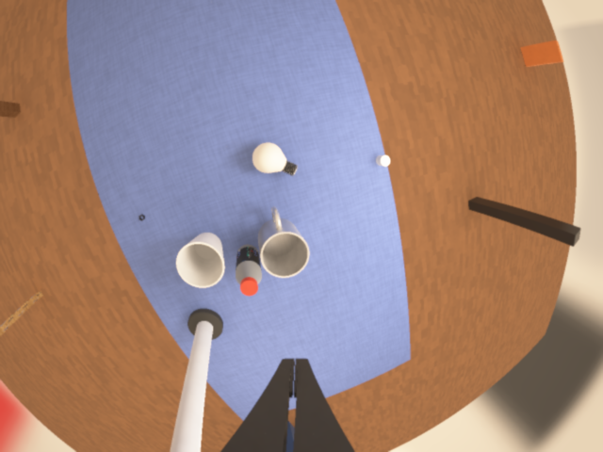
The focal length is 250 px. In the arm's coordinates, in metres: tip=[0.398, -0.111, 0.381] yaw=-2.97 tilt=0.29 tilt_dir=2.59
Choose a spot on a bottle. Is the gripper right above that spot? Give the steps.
Bottle: at (248, 269)
Where the gripper would land: (260, 222)
Offset right in the picture ~ -0.033 m
Offset up in the picture ~ -0.052 m
Picture right, in the arm's axes = (cos(yaw), sin(yaw)) = (cos(-2.97), sin(-2.97)) = (-0.985, -0.171)
Picture up, in the arm's axes = (-sin(yaw), cos(yaw)) = (0.171, -0.985)
Move = offset right * picture right + offset up * picture up = -0.033 * (-0.985, -0.171) + (-0.052) * (0.171, -0.985) = (0.024, 0.057) m
Target = tip + move = (0.398, -0.111) + (0.024, 0.057) = (0.422, -0.054) m
Distance to move = sqrt(0.024**2 + 0.057**2) = 0.062 m
Lined up (within 0.02 m)? 0.062 >= 0.02, so no
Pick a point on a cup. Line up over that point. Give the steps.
Cup: at (202, 261)
Where the gripper would land: (260, 222)
Offset right in the picture ~ -0.137 m
Offset up in the picture ~ -0.070 m
Picture right, in the arm's axes = (cos(yaw), sin(yaw)) = (cos(-2.97), sin(-2.97)) = (-0.985, -0.171)
Picture up, in the arm's axes = (-sin(yaw), cos(yaw)) = (0.171, -0.985)
Move = offset right * picture right + offset up * picture up = -0.137 * (-0.985, -0.171) + (-0.070) * (0.171, -0.985) = (0.123, 0.092) m
Target = tip + move = (0.398, -0.111) + (0.123, 0.092) = (0.521, -0.019) m
Distance to move = sqrt(0.123**2 + 0.092**2) = 0.154 m
Lined up already (within 0.02 m)? 0.154 >= 0.02, so no
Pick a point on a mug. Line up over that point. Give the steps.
Mug: at (282, 248)
Where the gripper would land: (260, 222)
Offset right in the picture ~ 0.042 m
Offset up in the picture ~ -0.062 m
Picture right, in the arm's axes = (cos(yaw), sin(yaw)) = (cos(-2.97), sin(-2.97)) = (-0.985, -0.171)
Picture up, in the arm's axes = (-sin(yaw), cos(yaw)) = (0.171, -0.985)
Move = offset right * picture right + offset up * picture up = 0.042 * (-0.985, -0.171) + (-0.062) * (0.171, -0.985) = (-0.052, 0.054) m
Target = tip + move = (0.398, -0.111) + (-0.052, 0.054) = (0.346, -0.057) m
Distance to move = sqrt((-0.052)**2 + 0.054**2) = 0.075 m
Lined up already (within 0.02 m)? 0.075 >= 0.02, so no
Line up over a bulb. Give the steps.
Bulb: at (272, 160)
Where the gripper would land: (260, 222)
Offset right in the picture ~ 0.028 m
Offset up in the picture ~ 0.130 m
Picture right, in the arm's axes = (cos(yaw), sin(yaw)) = (cos(-2.97), sin(-2.97)) = (-0.985, -0.171)
Picture up, in the arm's axes = (-sin(yaw), cos(yaw)) = (0.171, -0.985)
Move = offset right * picture right + offset up * picture up = 0.028 * (-0.985, -0.171) + 0.130 * (0.171, -0.985) = (-0.005, -0.133) m
Target = tip + move = (0.398, -0.111) + (-0.005, -0.133) = (0.393, -0.244) m
Distance to move = sqrt((-0.005)**2 + (-0.133)**2) = 0.133 m
Lined up already (within 0.02 m)? 0.133 >= 0.02, so no
